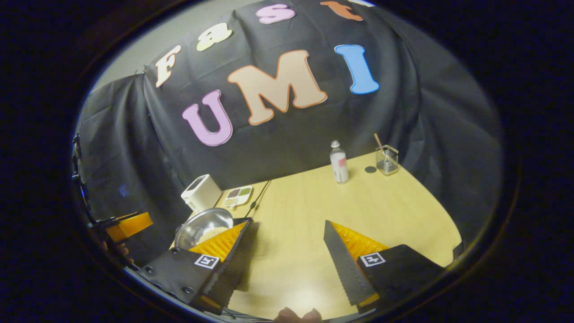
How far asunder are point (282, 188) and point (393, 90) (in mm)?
822

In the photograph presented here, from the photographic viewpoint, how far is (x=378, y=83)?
0.50 metres

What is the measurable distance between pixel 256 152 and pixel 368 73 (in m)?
0.73

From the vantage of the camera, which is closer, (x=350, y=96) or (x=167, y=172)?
(x=350, y=96)

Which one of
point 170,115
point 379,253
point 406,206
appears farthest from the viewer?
point 170,115

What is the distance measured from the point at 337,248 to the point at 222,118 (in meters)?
0.71

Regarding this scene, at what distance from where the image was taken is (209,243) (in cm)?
9.5

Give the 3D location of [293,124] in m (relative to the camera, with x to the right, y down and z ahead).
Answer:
(0.027, -0.209, 0.626)

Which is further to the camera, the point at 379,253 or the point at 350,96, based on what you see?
the point at 350,96

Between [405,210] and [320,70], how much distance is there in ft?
2.32

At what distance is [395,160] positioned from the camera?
475 millimetres

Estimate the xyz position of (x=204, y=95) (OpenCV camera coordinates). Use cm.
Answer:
(-41.7, -39.5, 55.4)

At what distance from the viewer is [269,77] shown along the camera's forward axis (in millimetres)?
519

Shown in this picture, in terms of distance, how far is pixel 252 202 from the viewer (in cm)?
58.1

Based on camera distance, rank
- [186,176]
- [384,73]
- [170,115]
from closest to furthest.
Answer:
[384,73], [170,115], [186,176]

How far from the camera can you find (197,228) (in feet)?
1.53

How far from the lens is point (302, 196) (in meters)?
0.57

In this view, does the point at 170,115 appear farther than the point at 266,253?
Yes

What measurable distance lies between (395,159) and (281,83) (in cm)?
60.5

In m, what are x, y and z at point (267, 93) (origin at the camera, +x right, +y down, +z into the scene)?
(-0.088, -0.355, 0.558)

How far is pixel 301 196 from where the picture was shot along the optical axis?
1.890ft

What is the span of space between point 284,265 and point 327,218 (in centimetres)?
21.8

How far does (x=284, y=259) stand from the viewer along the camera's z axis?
32.9cm
